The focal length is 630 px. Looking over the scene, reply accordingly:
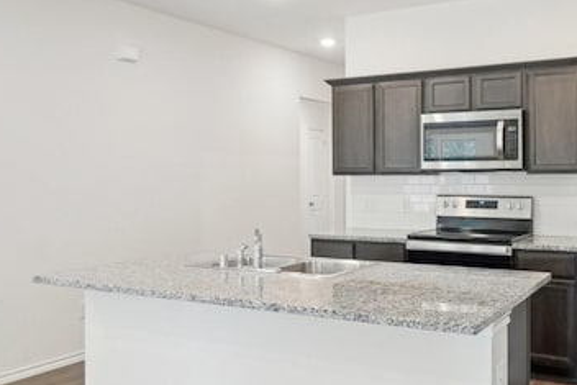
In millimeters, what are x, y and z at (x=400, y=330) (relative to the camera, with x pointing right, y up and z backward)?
(402, -493, -2208)

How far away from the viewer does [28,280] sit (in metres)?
4.40

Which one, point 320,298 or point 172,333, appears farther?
point 172,333

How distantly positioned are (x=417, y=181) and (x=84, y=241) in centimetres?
257

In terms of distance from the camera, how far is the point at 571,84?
4.02 m

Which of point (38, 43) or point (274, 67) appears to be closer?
point (38, 43)

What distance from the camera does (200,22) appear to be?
5.66 metres

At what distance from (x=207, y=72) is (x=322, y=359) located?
3902 mm

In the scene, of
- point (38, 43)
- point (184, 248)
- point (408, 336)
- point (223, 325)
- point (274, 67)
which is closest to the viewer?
point (408, 336)

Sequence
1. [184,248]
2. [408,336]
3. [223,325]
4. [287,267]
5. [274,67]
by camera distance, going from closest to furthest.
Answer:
[408,336] → [223,325] → [287,267] → [184,248] → [274,67]

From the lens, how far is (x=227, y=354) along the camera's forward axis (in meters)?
2.66

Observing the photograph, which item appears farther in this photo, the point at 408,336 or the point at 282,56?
the point at 282,56

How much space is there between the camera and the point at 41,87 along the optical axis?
4.51 meters

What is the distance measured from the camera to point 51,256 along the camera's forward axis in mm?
4538

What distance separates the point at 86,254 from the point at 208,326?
7.60ft

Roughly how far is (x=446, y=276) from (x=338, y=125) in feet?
9.02

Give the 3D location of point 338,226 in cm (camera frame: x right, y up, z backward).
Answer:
(61, -42, -760)

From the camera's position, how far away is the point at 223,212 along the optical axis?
591 centimetres

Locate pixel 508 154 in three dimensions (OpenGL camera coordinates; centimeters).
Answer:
(155, 27, -426)

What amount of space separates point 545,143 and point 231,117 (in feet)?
9.79

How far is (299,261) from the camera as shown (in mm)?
3247

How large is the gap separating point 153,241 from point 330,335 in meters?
3.12

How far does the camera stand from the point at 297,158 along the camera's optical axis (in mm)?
6889
